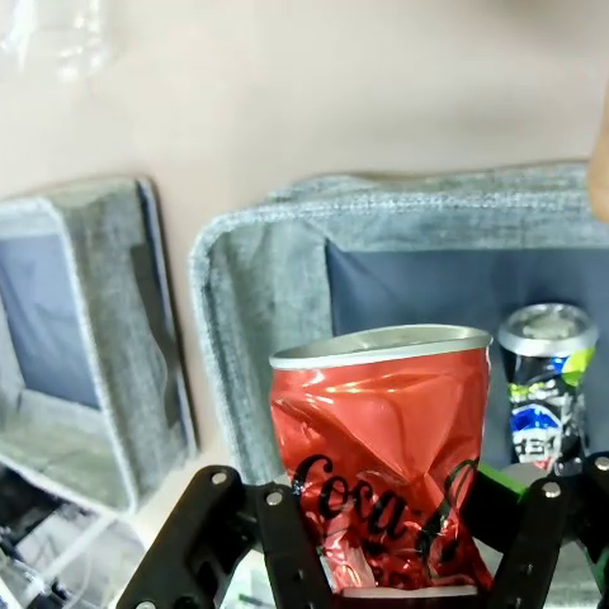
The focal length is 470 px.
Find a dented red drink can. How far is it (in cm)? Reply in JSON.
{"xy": [379, 409], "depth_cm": 10.1}
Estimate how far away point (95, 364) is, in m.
0.231
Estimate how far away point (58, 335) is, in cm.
35.2
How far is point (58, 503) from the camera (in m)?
2.097
